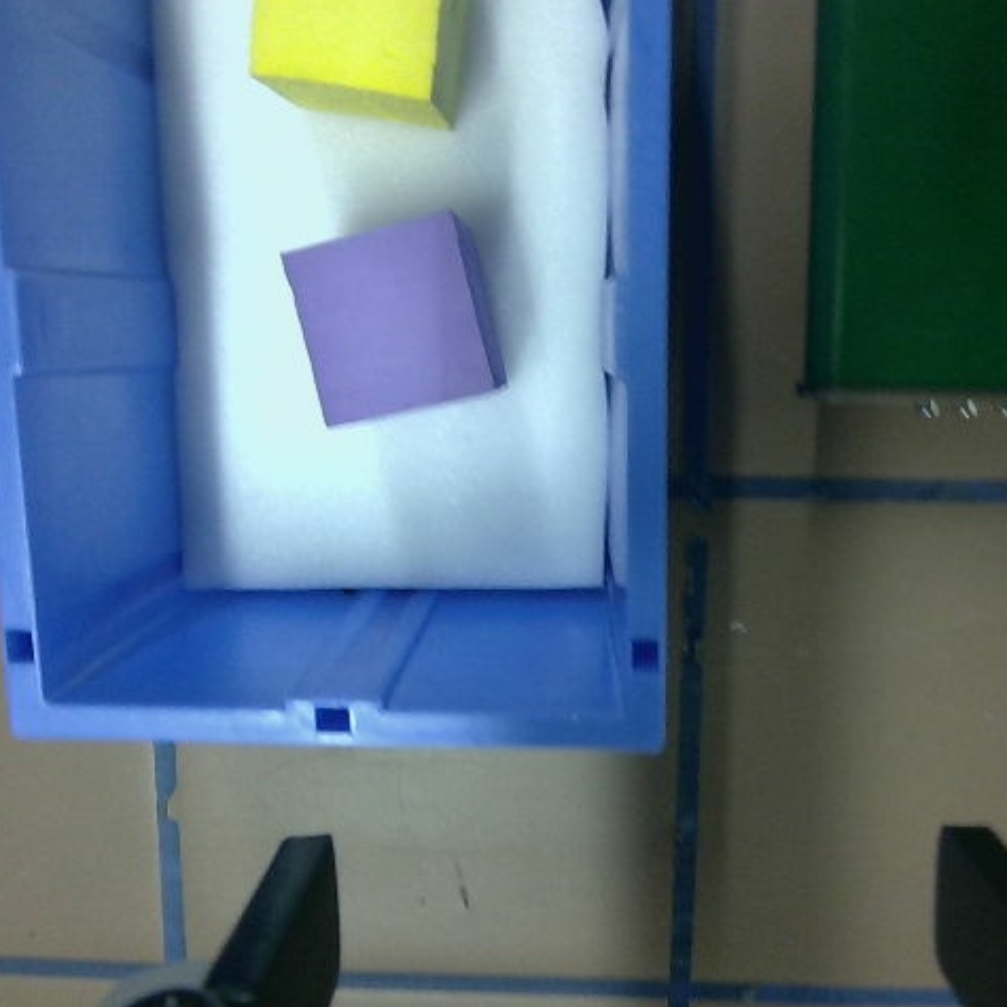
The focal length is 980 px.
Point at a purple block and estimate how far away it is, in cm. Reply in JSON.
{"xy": [393, 316], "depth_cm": 32.6}
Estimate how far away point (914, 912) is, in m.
0.453
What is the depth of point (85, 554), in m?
0.327
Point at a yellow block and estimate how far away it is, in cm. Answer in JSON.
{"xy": [352, 45], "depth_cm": 31.2}
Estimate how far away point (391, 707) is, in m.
0.299
